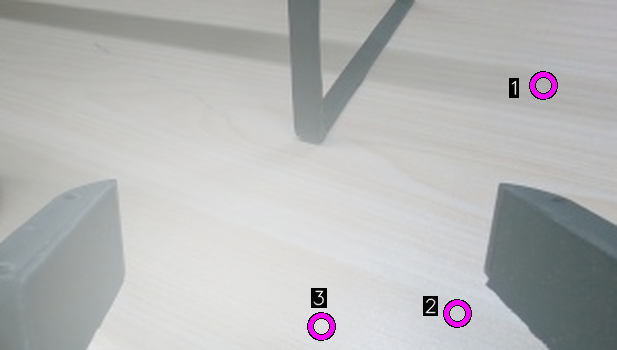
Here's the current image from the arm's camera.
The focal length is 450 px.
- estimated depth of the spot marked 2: 13.6 centimetres
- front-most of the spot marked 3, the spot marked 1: the spot marked 3
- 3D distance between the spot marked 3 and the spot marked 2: 4.0 centimetres
